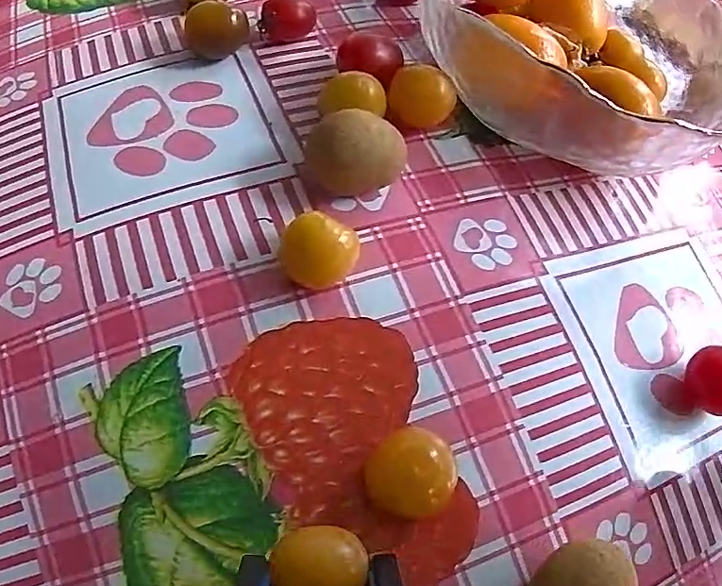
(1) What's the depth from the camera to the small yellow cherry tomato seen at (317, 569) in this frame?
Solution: 104 mm
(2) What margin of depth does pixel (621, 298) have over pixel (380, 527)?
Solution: 42 mm
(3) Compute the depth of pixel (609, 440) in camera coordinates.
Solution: 149 mm
